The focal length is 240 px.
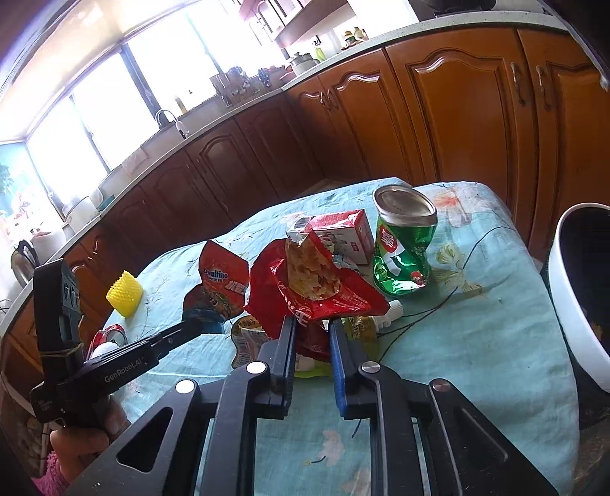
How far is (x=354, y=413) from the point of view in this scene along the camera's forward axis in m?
0.064

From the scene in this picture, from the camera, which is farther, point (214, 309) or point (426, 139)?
point (426, 139)

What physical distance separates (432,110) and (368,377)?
2.580 feet

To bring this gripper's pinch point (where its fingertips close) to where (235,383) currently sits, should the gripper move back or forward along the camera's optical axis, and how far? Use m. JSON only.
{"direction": "back", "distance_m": 0.063}

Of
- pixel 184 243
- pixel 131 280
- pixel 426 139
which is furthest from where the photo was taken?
pixel 184 243

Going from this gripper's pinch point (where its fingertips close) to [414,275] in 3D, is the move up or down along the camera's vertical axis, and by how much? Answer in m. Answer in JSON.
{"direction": "up", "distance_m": 0.027}

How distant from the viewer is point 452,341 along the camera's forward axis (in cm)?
13.7

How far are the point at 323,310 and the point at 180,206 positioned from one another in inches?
58.13

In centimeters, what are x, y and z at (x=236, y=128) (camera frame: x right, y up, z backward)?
(-44.0, 81.5, -121.1)

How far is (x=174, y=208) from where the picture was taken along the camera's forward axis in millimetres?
1276

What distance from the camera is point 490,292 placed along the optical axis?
0.143 m

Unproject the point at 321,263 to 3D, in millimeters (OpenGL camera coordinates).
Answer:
(7, -1, -132)

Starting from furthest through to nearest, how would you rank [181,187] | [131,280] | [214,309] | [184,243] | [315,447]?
[184,243], [181,187], [131,280], [214,309], [315,447]

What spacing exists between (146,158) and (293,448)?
6.781ft

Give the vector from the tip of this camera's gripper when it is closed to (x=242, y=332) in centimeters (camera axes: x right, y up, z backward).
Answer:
(-5.5, -2.0, -4.9)

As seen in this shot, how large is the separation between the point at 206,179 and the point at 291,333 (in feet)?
4.737

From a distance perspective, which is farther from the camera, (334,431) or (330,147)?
(330,147)

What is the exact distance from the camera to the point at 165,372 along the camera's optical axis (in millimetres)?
248

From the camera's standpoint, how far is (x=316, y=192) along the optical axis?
1.500m

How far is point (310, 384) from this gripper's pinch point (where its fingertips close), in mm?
68

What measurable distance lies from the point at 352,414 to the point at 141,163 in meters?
2.099

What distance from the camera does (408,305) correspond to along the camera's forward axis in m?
0.177

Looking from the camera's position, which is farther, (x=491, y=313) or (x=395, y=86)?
(x=395, y=86)

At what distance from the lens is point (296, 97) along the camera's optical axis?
112.5cm

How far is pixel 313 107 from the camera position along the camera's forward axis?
3.541 ft

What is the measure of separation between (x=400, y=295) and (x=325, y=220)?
0.107m

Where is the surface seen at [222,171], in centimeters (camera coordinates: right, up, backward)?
(-53.4, 55.9, -130.4)
